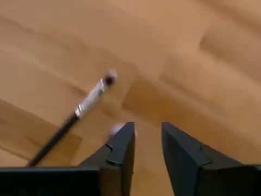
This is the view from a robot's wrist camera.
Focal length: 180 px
> Find the left/right offset of the brush at [73, 116] relative to the tips of the gripper. (in meters)
Looks like 0.069 metres to the left.
> How far ahead of the fingertips is the brush at [73, 116], measured along the gripper's pointing direction (meters)?
I'd say 0.058 metres.
